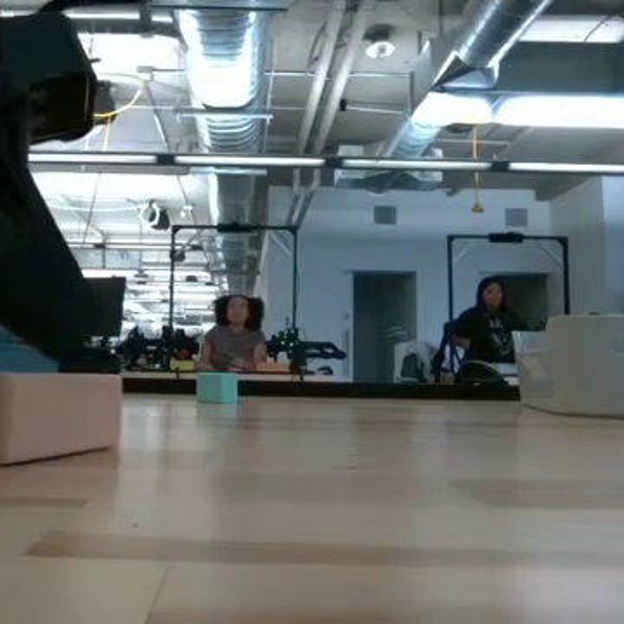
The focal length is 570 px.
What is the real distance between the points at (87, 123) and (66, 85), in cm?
2.9
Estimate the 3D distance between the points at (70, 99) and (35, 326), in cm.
9.9
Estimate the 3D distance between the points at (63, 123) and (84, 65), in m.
0.039
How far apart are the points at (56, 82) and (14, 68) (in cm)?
1.9
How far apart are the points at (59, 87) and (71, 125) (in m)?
0.029
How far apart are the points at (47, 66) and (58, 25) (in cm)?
2.1
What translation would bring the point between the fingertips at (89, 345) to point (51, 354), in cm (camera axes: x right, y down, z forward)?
-2.2, 0.5, 2.4
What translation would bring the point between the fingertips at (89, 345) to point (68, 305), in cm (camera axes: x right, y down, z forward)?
0.2, -1.5, -3.4
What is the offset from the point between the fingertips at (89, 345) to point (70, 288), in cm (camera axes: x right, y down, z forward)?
0.3, -2.0, -3.4
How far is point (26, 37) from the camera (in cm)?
22.1
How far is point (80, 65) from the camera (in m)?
0.225
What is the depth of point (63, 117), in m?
0.254
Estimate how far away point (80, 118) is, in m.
0.260
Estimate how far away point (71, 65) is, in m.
0.224
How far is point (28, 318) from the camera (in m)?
0.244
